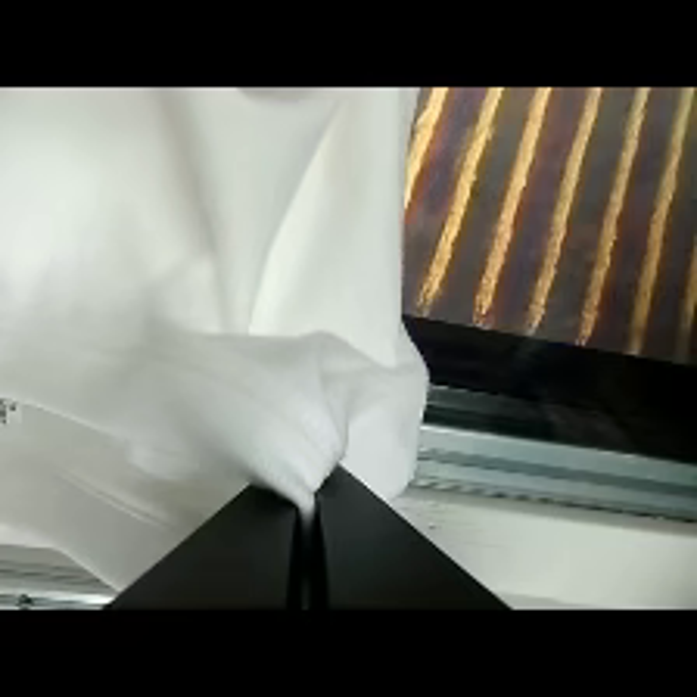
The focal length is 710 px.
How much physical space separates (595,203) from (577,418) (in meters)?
0.122

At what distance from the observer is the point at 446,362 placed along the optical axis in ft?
1.237

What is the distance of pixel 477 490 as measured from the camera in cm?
41.9

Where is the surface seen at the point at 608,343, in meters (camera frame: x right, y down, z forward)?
(0.161, -0.023, 0.376)

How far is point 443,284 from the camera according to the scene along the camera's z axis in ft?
1.165

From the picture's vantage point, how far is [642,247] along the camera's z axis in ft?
1.162

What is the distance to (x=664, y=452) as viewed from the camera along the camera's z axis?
16.42 inches

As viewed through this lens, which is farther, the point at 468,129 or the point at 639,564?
the point at 639,564

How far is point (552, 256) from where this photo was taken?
0.353m

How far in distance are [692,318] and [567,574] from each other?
175 millimetres

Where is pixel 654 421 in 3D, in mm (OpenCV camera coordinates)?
(199, 20, 405)

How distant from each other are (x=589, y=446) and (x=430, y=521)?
10.1cm

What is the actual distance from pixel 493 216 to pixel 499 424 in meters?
0.119

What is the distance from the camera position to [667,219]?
0.349 meters

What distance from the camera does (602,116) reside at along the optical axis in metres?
0.327

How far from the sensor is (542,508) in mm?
427

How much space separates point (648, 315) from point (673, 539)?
158 mm

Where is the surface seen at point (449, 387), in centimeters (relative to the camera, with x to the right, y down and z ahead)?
(7.9, 0.0, 38.6)

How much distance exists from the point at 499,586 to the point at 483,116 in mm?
282
